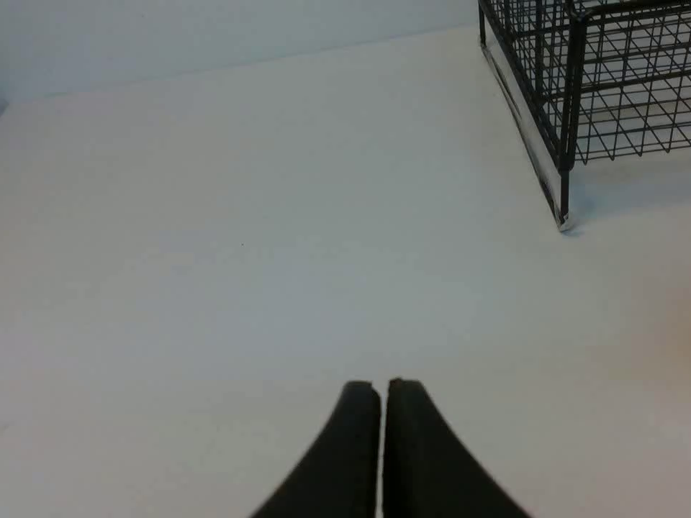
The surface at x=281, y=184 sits 41 cm from the camera.
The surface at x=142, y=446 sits 27 cm from the camera.
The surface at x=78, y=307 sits 35 cm from the camera.
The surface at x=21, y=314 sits 35 cm from the camera.
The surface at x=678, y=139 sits 38 cm from the camera.
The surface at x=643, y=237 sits 33 cm from the camera.
